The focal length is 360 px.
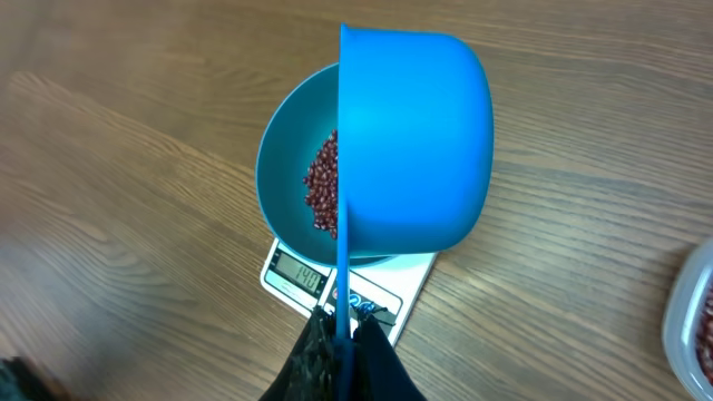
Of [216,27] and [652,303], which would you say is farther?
[216,27]

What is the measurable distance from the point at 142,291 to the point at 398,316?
0.33 metres

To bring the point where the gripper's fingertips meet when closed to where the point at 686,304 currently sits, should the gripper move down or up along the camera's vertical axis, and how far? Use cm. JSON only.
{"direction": "down", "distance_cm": 2.6}

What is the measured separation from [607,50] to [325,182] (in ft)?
0.93

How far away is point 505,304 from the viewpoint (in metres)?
0.30

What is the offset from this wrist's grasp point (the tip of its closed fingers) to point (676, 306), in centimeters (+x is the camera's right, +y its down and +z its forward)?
(19.1, 2.9, 11.6)

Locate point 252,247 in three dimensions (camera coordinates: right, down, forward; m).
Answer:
(-0.114, 0.055, 0.408)

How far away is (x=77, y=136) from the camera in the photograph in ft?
1.89

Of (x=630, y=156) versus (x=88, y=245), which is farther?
(x=88, y=245)

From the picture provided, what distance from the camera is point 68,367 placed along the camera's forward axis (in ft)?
1.52

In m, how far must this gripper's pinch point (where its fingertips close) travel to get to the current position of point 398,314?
0.23

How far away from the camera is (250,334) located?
383mm

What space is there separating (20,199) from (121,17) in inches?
13.79

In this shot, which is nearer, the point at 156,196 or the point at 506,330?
the point at 506,330

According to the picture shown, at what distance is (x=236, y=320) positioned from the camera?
0.39 m

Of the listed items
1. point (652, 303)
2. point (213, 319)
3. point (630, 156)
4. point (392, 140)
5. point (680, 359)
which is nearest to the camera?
point (392, 140)

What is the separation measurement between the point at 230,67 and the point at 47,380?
0.48 meters

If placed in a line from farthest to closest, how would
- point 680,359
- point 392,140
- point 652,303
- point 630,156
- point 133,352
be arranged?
point 133,352 → point 630,156 → point 652,303 → point 680,359 → point 392,140

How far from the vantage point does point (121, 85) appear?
0.57 m

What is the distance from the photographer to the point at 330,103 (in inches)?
12.84

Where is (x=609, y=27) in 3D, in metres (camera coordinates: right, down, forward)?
(0.235, -0.158, 0.328)

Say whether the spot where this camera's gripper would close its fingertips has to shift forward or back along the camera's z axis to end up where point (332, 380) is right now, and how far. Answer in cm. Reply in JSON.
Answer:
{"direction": "back", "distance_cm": 3.3}

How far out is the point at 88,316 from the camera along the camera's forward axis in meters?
0.47

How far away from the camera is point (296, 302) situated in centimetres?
35.7

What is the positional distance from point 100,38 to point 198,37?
0.23 m

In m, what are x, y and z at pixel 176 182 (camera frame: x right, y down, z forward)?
(-0.233, -0.022, 0.474)

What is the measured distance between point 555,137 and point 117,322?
540mm
